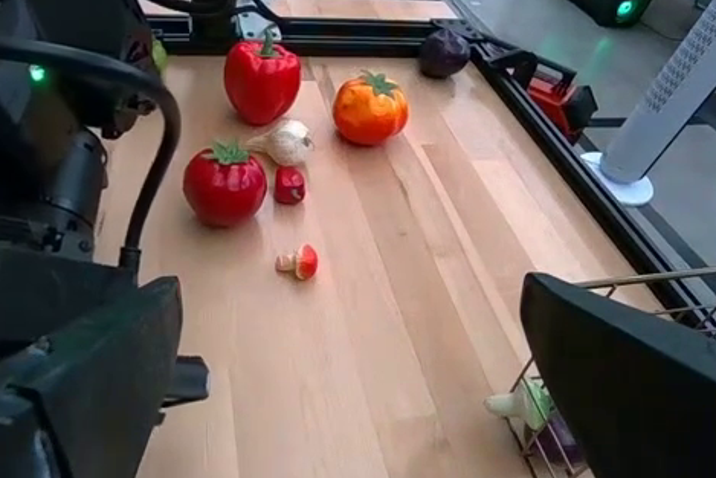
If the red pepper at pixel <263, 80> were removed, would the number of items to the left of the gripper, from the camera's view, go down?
yes
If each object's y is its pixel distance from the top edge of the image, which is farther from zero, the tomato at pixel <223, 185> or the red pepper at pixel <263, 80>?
the tomato
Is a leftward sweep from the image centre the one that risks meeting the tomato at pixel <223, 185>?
yes
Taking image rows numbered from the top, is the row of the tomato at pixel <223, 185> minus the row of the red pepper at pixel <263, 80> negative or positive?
positive
